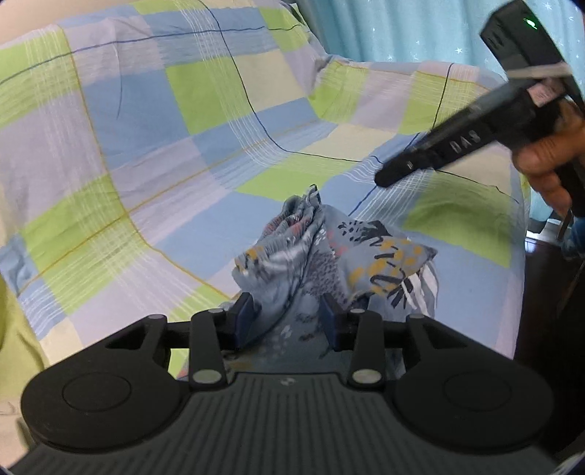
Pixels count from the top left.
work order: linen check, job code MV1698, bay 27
farther from camera: the surface at [508, 286] or the point at pixel [402, 29]?
=> point at pixel [402, 29]
What's the depth of the surface at [365, 326] in this frame? Use centimeters. Number only.
=> 8.6
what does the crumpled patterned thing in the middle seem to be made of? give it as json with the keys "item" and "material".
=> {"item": "crumpled patterned cloth", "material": "fabric"}
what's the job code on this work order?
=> the job code is MV1698.
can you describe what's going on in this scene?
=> a crumpled patterned cloth is bunched up on a checked sheet, with black gripper jaws in front of it at the bottom. on the right, a hand is by a dark gripper-like device that reaches in over the sheet, and a thin dark cable runs across the background.
What's the range from the camera to the surface at [467, 245]? Use centimeters. Number only.
=> 24.0
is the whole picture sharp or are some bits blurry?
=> most of it is fairly sharp, but the hand on the right looks a bit blurry.
